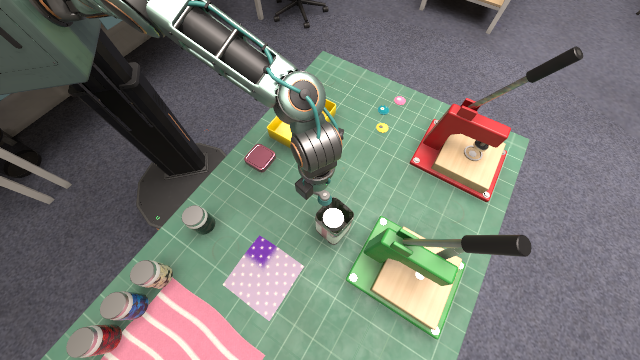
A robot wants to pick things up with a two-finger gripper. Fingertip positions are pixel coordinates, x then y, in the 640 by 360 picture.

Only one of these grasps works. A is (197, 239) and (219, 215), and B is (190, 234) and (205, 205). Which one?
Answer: B

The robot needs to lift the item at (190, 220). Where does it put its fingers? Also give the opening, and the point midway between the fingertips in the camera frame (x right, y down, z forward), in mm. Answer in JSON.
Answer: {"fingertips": [[187, 231], [209, 207]], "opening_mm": 78, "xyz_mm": [-315, 103, 680]}

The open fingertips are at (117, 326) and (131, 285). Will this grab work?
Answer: Yes

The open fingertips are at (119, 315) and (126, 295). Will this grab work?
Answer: No

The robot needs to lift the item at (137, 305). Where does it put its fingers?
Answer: [[117, 324], [129, 287]]

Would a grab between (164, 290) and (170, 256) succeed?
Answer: No

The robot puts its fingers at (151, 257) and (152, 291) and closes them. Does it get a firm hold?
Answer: Yes

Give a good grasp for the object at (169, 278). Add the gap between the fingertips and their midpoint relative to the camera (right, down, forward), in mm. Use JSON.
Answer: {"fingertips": [[143, 291], [158, 257]], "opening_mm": 76, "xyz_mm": [-400, 223, 620]}

